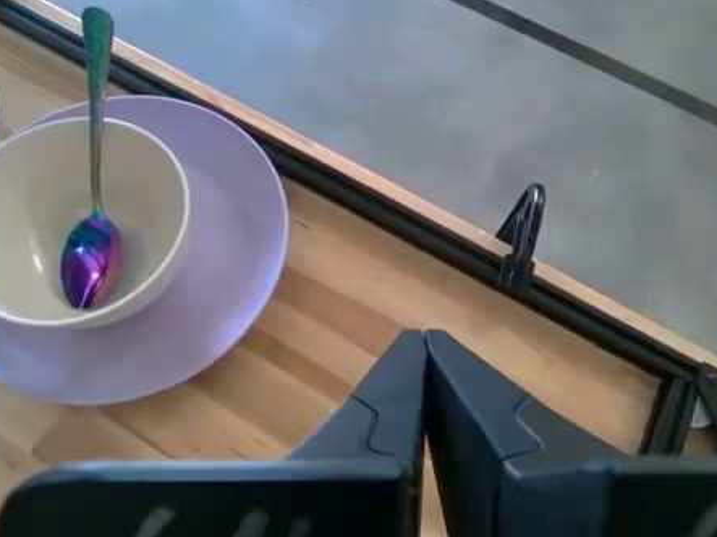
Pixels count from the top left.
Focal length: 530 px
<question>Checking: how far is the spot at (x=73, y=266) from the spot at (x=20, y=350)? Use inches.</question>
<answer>~2.7 in</answer>
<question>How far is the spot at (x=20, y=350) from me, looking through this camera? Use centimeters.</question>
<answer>~37.2 cm</answer>
